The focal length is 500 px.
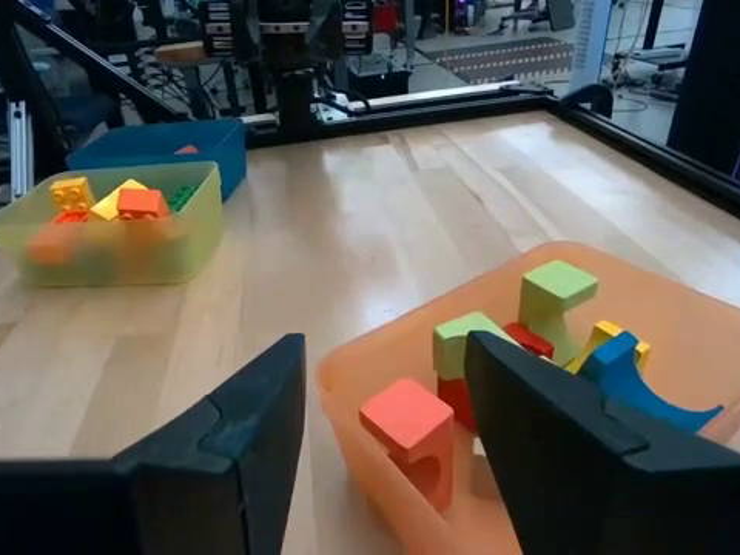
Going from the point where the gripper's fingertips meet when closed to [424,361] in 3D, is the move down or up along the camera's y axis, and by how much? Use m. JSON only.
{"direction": "down", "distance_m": 0.030}

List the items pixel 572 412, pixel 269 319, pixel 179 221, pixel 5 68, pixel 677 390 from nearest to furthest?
pixel 572 412 < pixel 677 390 < pixel 269 319 < pixel 179 221 < pixel 5 68

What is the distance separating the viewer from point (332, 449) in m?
0.269

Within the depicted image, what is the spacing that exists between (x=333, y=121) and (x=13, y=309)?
0.476 metres

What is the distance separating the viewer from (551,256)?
0.306 meters

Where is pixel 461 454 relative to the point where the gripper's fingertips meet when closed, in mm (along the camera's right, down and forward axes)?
(44, 72, 150)

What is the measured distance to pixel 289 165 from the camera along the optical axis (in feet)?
2.025

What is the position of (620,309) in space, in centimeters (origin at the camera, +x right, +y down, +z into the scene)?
(14.4, 1.8, 29.9)

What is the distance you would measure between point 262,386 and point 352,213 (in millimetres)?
425

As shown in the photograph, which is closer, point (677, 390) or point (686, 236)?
point (677, 390)

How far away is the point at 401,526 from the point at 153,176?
1.397 feet

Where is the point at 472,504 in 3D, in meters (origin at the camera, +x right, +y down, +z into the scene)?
(0.048, 0.107, 0.238)

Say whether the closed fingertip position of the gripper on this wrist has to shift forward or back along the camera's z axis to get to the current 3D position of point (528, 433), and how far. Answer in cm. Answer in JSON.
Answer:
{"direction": "back", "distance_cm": 3.0}

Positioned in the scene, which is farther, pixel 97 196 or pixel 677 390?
pixel 97 196

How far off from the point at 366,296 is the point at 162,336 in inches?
5.97

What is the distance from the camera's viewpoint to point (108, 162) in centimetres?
59.3

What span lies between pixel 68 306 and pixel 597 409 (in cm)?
41.9

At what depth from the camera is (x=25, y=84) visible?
62.4cm

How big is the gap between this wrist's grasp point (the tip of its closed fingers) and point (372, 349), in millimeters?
153

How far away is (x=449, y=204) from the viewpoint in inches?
19.58

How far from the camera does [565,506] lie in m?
0.071

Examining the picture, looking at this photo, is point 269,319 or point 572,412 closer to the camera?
point 572,412

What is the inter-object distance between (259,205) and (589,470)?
492 millimetres

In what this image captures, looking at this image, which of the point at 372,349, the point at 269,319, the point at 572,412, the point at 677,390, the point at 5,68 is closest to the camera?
the point at 572,412

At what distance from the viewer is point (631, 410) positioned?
72 millimetres

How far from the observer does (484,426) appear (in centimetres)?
9.6

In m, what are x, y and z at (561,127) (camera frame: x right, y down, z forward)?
(0.248, -0.195, 0.665)
